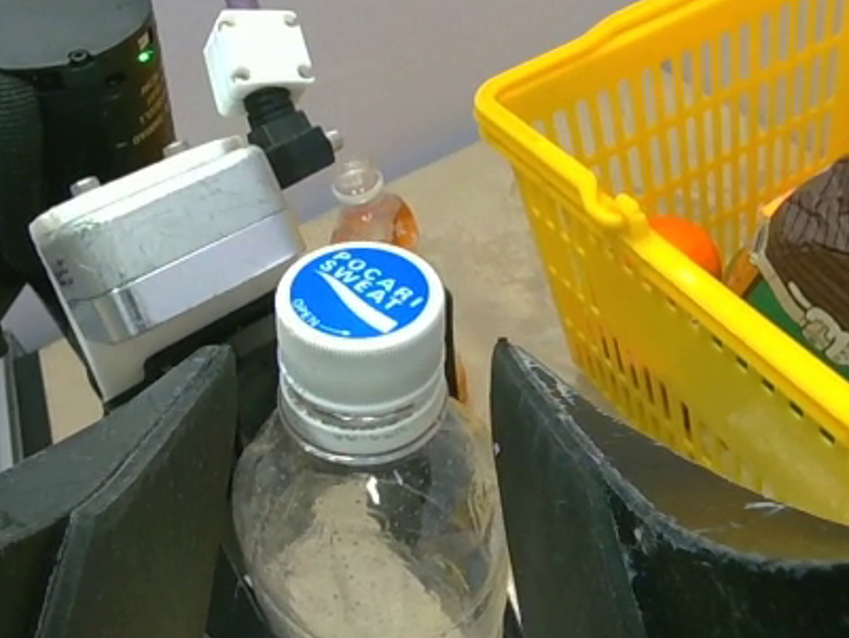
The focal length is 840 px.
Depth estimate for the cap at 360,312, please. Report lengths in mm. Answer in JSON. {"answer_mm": 137}
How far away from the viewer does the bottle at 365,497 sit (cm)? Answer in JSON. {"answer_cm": 14.9}
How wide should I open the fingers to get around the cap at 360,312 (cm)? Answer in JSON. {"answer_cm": 2.8}
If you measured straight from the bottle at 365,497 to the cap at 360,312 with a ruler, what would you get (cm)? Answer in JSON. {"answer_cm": 3.6}
